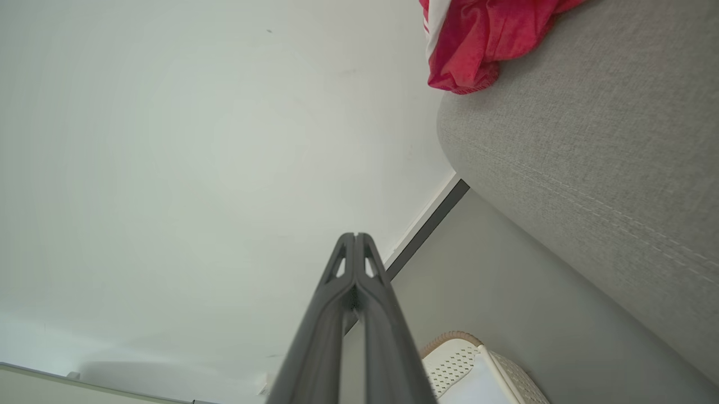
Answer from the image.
Nearer to camera: the spot at pixel (177, 376), or the spot at pixel (185, 152)? spot at pixel (185, 152)
In the actual world, the spot at pixel (606, 245) is how far from the spot at pixel (169, 26) in cm? Just the number. 69.3
From the camera, how far is the spot at pixel (606, 245) in cm? Just the number. 17.4
Depth estimate for the spot at pixel (173, 358), please. Answer in cm. Just the number. 91.0
I want to know how far the spot at pixel (469, 290) is from the camera. Answer in cm. Just the number. 61.6
What's the depth to the spot at pixel (624, 350) in cm? Just the number. 35.4
